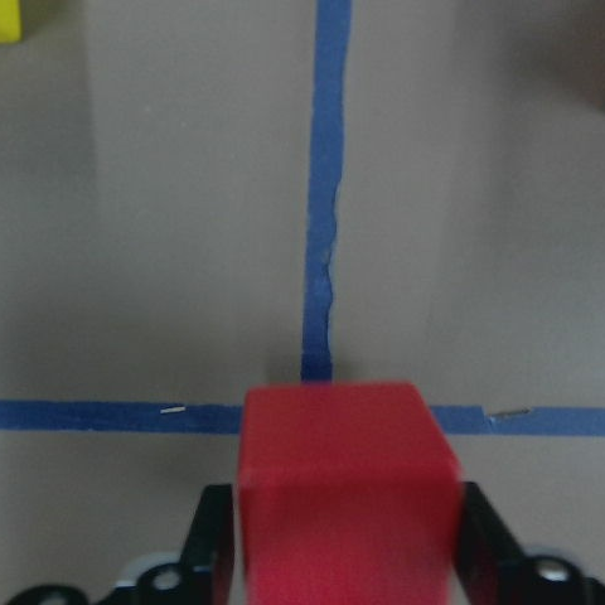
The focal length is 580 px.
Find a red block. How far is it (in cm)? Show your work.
Pixel: (349, 482)
Edge pixels: (240, 494), (460, 494)
Span in the image = 460 - 240 = 220 px
True span ~ 4.9 cm
Distance = focal length * true span / span in the image = 580 * 4.9 / 220 = 12.9 cm
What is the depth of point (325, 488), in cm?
12.6
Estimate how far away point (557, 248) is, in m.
0.18
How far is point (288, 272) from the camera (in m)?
0.18
